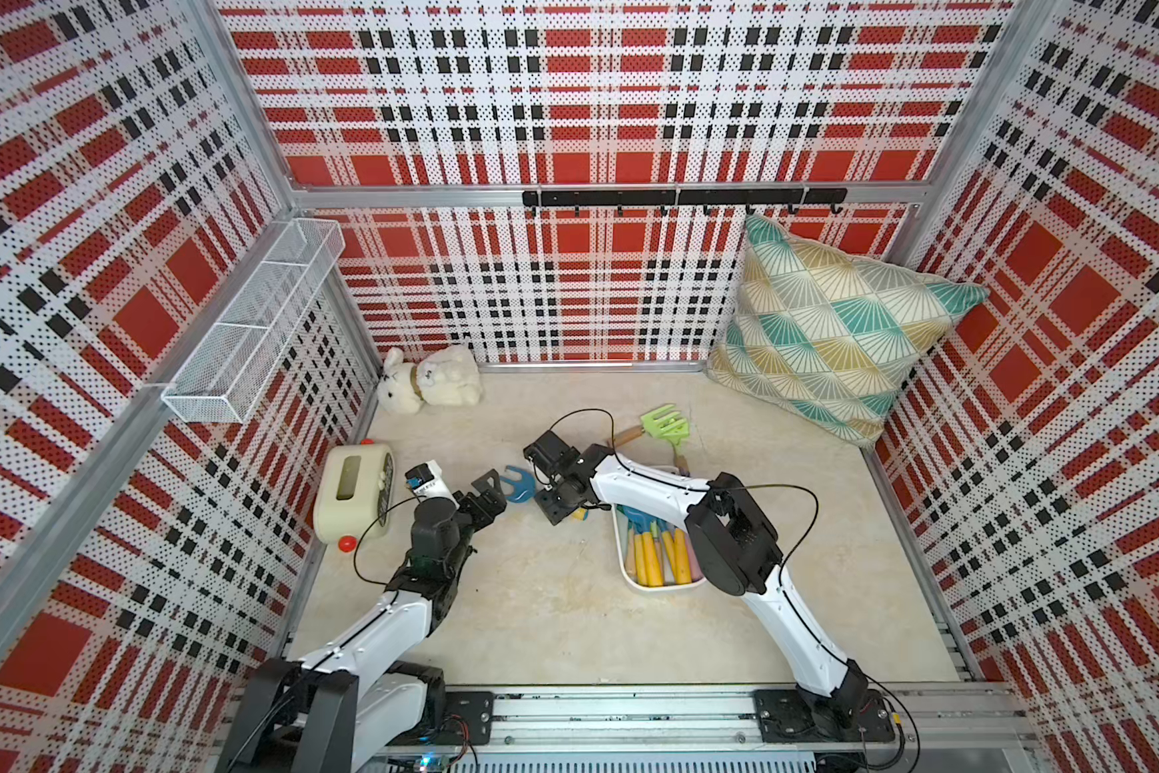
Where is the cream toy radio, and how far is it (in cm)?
(353, 500), 89.2 cm
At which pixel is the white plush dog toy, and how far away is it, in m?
(451, 375), 1.067 m
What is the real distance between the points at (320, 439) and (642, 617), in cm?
75.5
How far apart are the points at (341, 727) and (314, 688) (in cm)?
5.4
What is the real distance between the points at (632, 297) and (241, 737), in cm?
99.5
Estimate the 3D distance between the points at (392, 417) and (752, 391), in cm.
83.3
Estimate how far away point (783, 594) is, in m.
0.612
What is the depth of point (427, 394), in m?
1.106
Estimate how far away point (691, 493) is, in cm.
61.2
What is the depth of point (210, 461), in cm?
73.5
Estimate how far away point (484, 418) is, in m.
1.151
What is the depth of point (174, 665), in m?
0.667
